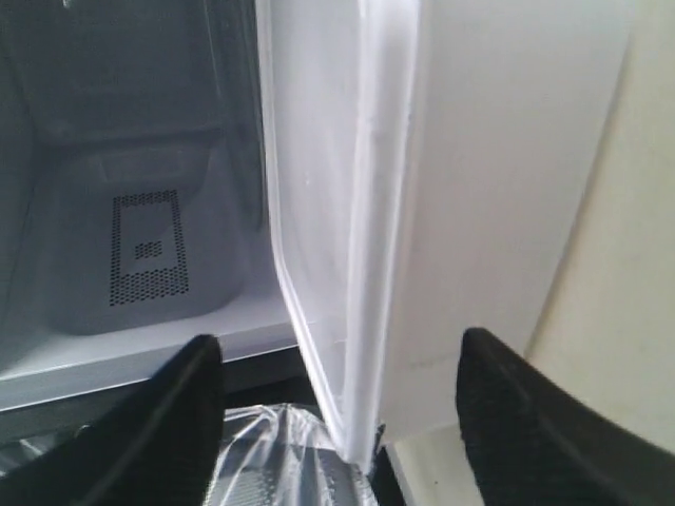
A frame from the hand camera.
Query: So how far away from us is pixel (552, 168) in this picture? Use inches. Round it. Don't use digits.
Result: five inches
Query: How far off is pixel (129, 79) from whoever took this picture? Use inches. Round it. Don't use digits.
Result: nineteen inches
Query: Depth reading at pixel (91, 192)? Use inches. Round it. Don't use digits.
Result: eighteen inches
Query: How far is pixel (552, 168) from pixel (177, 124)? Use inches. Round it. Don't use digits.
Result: eighteen inches
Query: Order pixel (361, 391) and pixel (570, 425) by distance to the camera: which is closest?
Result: pixel (570, 425)
